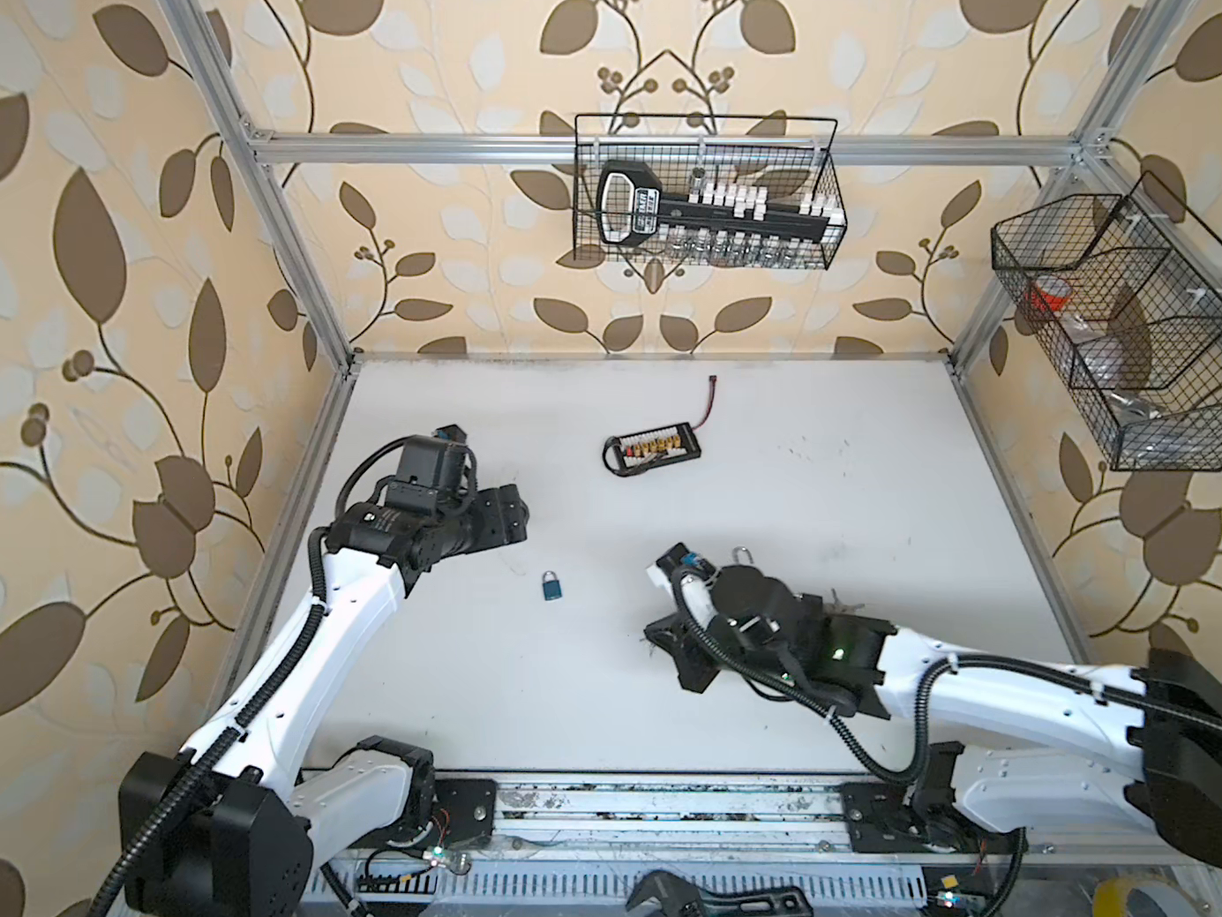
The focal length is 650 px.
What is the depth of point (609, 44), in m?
0.845
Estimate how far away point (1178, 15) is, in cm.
78.7
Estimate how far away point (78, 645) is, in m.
0.669
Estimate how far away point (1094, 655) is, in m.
0.920
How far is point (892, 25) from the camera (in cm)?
82.8
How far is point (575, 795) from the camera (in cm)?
77.7
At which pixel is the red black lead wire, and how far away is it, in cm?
(713, 379), 119.0 cm
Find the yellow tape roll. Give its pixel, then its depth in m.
(1188, 915), 0.664 m
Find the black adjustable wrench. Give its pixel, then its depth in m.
(686, 913), 0.684 m
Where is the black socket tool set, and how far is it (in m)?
(707, 223), 0.880 m
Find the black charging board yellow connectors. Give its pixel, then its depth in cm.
(631, 454), 106.9 cm
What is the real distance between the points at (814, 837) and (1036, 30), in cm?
102.5
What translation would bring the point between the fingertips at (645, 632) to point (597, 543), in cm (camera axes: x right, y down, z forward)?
-5.6, -11.2, -2.7
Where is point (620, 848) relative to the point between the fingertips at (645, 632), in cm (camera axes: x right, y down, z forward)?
-3.0, 23.0, -4.4
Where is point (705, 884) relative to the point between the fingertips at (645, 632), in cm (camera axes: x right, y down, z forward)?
6.3, 25.8, -6.2
